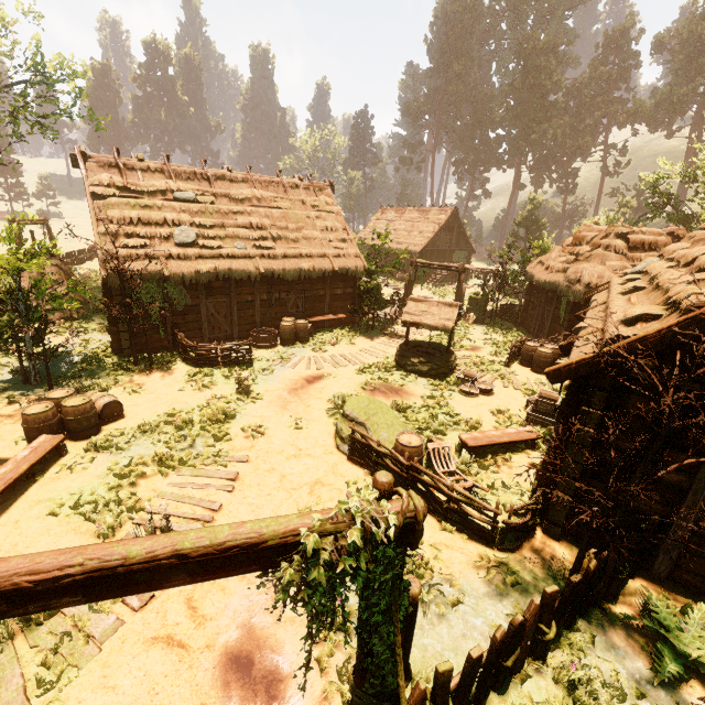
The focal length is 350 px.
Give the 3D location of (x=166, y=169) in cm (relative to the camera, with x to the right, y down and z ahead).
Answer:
(-870, -859, 1652)

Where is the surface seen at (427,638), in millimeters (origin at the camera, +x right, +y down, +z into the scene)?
(1131, 4283, 5281)

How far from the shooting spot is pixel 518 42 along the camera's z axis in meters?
50.6

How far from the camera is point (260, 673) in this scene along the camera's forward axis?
4863 millimetres

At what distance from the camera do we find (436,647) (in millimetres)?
5172

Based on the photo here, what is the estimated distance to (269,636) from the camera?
17.4ft

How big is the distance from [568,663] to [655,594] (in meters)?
2.46

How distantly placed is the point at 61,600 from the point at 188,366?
40.9ft

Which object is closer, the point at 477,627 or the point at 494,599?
the point at 477,627

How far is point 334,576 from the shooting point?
9.44 ft

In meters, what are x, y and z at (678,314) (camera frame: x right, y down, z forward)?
(5.06, -0.59, 5.48)

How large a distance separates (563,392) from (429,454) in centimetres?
774

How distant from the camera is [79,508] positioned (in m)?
7.04

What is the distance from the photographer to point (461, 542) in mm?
6836

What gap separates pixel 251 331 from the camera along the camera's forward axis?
1670 cm

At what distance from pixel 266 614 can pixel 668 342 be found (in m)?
7.58

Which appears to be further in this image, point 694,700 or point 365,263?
point 365,263

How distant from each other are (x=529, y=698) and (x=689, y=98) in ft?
208

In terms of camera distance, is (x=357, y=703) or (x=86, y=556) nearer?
(x=86, y=556)

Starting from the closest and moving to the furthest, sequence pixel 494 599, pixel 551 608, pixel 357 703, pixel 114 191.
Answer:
pixel 357 703 → pixel 551 608 → pixel 494 599 → pixel 114 191

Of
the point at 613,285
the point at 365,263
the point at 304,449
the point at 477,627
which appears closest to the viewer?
the point at 477,627

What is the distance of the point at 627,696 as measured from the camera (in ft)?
15.6

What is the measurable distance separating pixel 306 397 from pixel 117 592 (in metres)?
9.95
